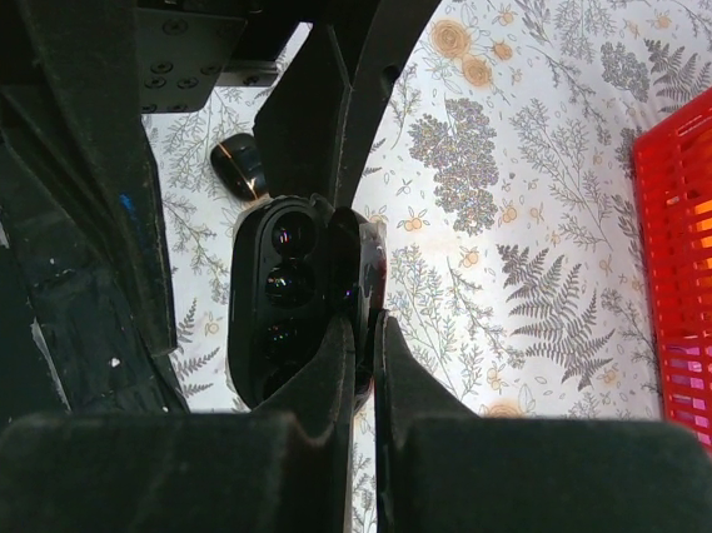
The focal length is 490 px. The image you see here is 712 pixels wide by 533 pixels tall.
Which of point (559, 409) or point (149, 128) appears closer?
point (149, 128)

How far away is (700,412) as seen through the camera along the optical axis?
41.5 centimetres

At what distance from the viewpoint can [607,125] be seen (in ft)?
1.62

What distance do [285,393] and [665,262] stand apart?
1.553 feet

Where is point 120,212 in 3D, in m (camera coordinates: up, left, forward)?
(0.013, 0.055, 0.116)

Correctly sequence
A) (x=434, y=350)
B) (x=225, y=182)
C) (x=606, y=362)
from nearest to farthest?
1. (x=225, y=182)
2. (x=434, y=350)
3. (x=606, y=362)

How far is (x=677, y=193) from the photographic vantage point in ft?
1.41

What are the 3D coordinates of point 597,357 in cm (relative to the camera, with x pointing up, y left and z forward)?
(-8.7, -23.0, 46.0)

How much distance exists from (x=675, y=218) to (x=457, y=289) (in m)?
0.21

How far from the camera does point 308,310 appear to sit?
0.15 m

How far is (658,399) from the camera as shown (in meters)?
0.47

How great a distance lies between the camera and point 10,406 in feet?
1.18

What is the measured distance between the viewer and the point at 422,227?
1.442 feet

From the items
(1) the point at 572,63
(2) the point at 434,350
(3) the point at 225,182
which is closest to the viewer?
(3) the point at 225,182

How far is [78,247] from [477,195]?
13.33 inches

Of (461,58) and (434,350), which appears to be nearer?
(434,350)

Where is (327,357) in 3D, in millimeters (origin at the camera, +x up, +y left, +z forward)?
(-20, 6, 107)

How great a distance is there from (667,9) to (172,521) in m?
0.69

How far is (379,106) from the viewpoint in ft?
0.48

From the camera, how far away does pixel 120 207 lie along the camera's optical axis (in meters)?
0.12

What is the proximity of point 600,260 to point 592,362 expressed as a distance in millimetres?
99

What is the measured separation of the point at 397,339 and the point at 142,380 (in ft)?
1.05
